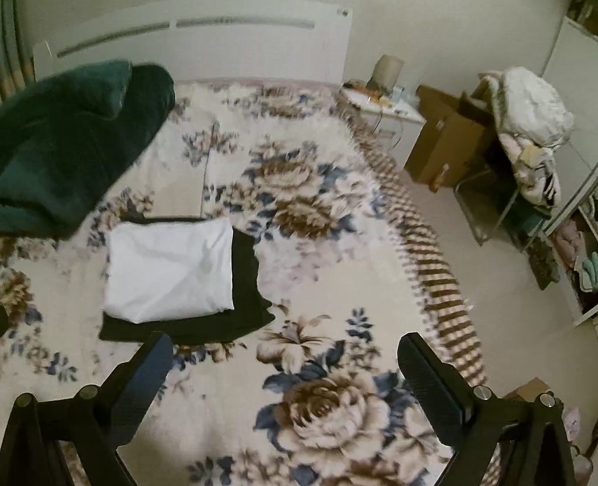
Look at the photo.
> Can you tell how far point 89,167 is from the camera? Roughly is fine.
About 50 centimetres.
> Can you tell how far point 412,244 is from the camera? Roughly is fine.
About 63 centimetres.
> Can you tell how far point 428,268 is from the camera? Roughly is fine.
About 60 centimetres.
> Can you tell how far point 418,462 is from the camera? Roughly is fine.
About 33 centimetres.
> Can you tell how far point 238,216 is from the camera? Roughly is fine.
About 60 centimetres.
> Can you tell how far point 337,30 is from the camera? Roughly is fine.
About 110 centimetres.
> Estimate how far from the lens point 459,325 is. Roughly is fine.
Approximately 52 centimetres.
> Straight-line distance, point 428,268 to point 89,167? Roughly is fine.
It comes to 87 centimetres.
